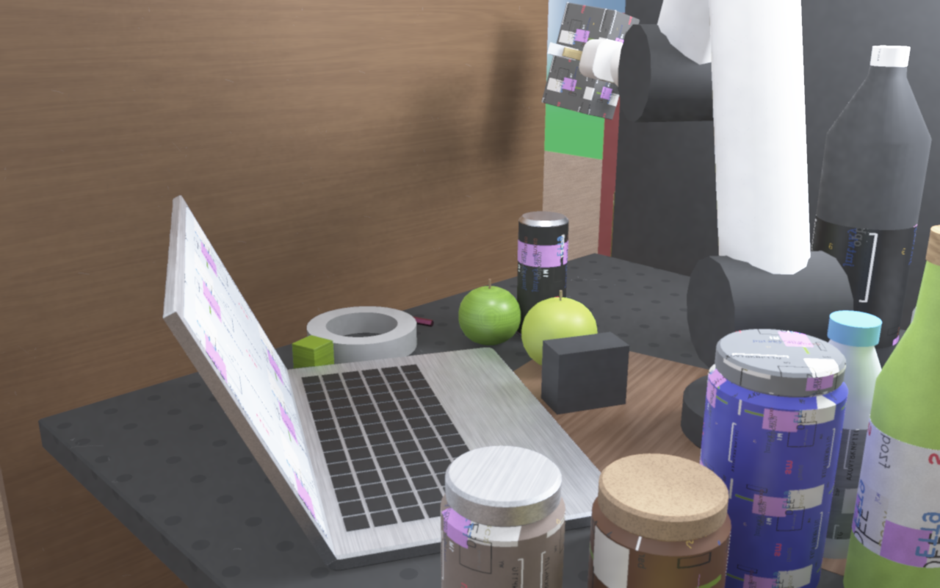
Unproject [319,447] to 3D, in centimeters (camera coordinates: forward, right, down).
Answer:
(69.7, -11.9, 12.2)

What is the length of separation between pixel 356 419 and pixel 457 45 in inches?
23.85

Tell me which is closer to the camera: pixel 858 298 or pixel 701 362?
pixel 858 298

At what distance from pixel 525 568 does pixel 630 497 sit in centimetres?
6.6

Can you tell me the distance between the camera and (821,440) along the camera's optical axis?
19.53 inches

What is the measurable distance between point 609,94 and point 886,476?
2.348ft

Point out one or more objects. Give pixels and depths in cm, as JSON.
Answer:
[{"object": "can", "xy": [541, 259], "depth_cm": 91.2}, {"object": "jar", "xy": [775, 451], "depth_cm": 49.6}]

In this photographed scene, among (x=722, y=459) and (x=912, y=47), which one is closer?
(x=722, y=459)

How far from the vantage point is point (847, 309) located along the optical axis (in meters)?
0.671

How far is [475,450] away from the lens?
1.595ft

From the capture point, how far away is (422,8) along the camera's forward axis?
1.103m

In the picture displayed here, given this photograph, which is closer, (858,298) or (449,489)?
(449,489)

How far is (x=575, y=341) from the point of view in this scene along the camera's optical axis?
79.1 cm

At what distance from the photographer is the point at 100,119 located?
859 mm

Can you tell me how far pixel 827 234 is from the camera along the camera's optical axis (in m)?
0.816

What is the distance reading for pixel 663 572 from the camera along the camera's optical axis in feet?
1.465

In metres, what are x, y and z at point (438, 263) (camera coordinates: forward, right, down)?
(1.224, -0.045, -0.043)

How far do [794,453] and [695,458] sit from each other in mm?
214
